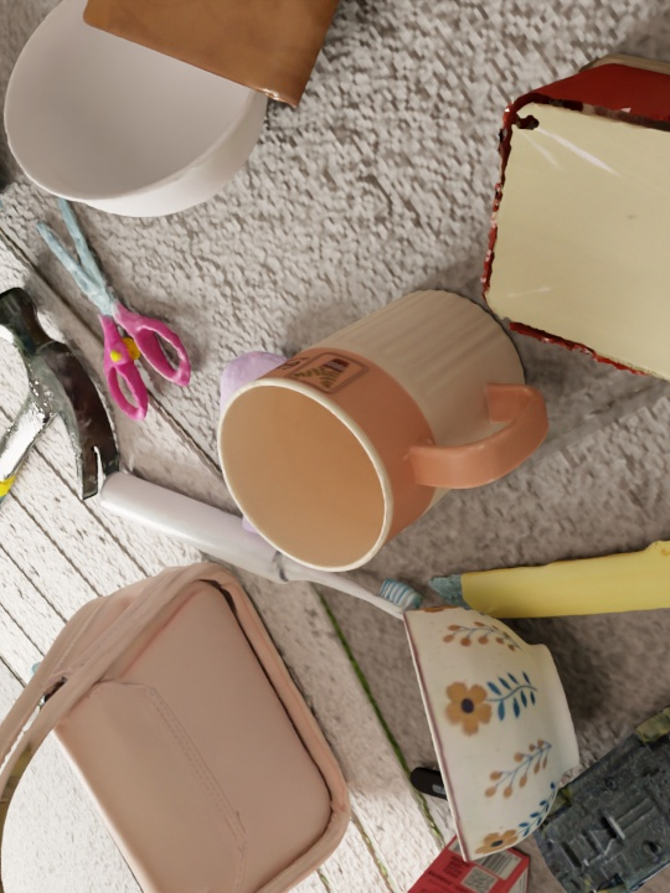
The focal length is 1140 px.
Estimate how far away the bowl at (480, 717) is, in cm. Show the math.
Opposite edges: (448, 606), (508, 849)
True size ≈ 11.4 cm
Size in pixels = √((508 - 448)² + (849 - 606)²) = 250 px
Distance from the camera = focal length · true size / size in pixels = 1140 · 11.4 / 250 = 52.0 cm
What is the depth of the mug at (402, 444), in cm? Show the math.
Opposite edges: (233, 501), (518, 353)
True size ≈ 12.8 cm
Size in pixels = √((518 - 233)² + (501 - 353)²) = 321 px
Distance from the camera = focal length · true size / size in pixels = 1140 · 12.8 / 321 = 45.5 cm
